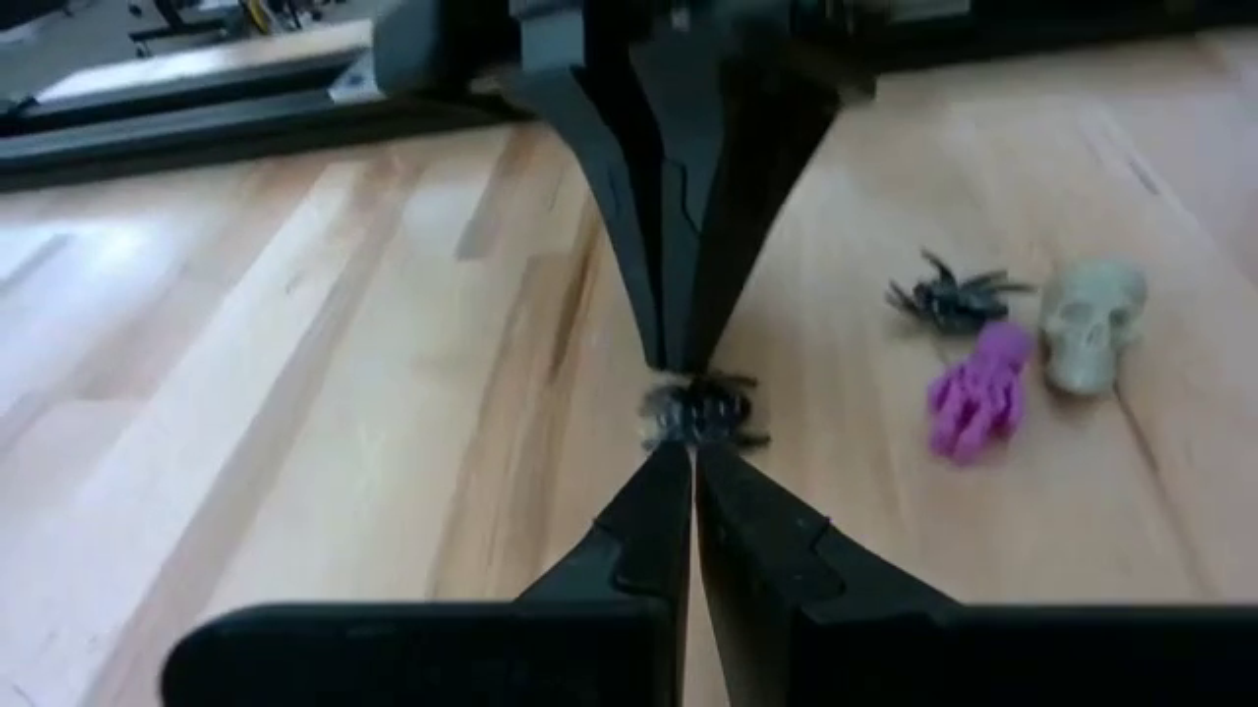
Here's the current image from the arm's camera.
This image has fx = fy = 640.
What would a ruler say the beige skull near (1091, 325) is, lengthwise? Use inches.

Somewhere around 1.2 inches.

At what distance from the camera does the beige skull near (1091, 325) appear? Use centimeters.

About 13.5 centimeters from the camera.

